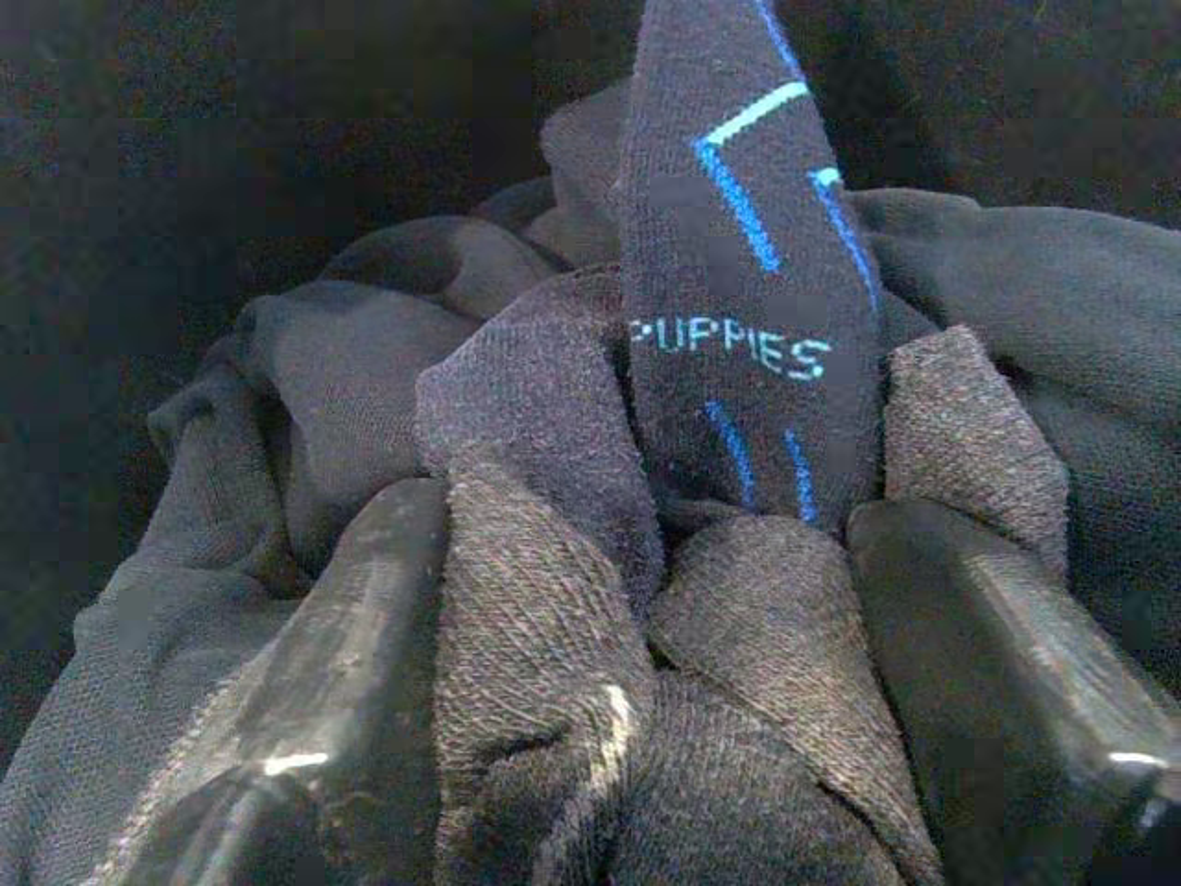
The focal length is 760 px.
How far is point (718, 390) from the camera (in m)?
0.103
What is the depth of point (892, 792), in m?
0.070
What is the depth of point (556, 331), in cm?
10.3
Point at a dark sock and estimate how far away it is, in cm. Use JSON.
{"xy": [739, 277], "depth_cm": 9.8}
